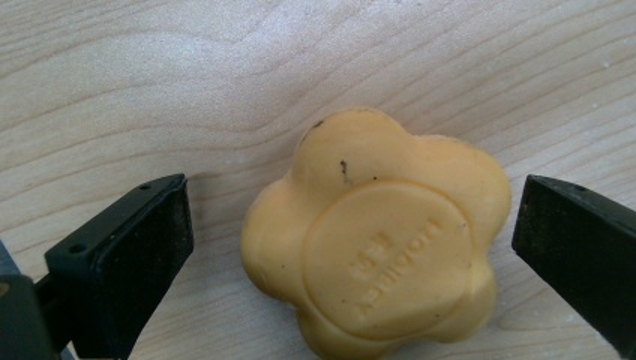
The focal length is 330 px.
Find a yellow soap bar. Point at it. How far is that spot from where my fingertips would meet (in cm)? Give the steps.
Where the fingertips would meet: at (347, 185), depth ≈ 11.2 cm
Yellow soap bar: at (372, 228), depth ≈ 6.8 cm
Forward = object depth - fingertip depth = 6.8 - 11.2 = -4.4 cm
Right of the fingertips ≈ 0.2 cm
Down from the fingertips ≈ 0.8 cm
Straight-line distance = √(forward² + right² + down²) = √((-4.4)² + 0.2² + 0.8²) = 4.5 cm
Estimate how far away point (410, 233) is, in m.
0.069
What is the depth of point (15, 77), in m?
0.092
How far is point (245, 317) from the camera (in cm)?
11.2
